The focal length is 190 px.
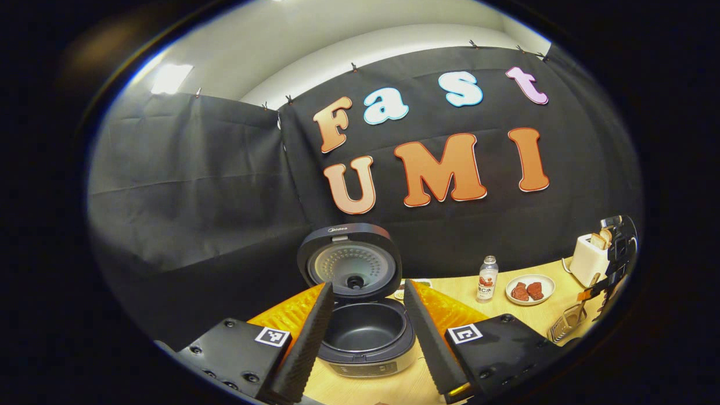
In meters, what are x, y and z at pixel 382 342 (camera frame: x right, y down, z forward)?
(0.054, 0.396, 0.336)

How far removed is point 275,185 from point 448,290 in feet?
3.558

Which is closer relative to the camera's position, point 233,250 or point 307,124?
point 233,250

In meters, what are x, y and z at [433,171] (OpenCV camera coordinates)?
(0.299, -0.144, 0.707)

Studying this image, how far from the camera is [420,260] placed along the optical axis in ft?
2.623

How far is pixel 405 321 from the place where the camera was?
311 mm

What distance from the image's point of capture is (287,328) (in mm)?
71

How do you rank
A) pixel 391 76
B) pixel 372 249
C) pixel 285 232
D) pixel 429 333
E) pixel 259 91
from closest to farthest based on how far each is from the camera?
pixel 429 333 → pixel 372 249 → pixel 391 76 → pixel 285 232 → pixel 259 91

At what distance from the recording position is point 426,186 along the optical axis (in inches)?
29.11

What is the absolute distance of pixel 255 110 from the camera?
39.49 inches

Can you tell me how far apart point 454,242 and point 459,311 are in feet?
2.377

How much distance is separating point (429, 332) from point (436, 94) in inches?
35.92

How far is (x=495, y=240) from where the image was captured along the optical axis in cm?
61.6

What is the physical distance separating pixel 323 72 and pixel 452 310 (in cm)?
151.5

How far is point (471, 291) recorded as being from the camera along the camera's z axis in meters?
0.532

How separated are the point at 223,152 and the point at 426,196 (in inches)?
40.61

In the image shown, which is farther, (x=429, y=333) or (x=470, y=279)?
(x=470, y=279)

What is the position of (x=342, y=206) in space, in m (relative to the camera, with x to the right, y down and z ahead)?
(-0.094, 0.025, 1.015)

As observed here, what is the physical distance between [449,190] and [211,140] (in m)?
1.180

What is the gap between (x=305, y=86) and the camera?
109.7 cm

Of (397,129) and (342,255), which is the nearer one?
(342,255)

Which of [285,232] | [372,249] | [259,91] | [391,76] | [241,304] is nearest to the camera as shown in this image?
[372,249]

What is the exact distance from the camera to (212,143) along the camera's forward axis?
0.692m
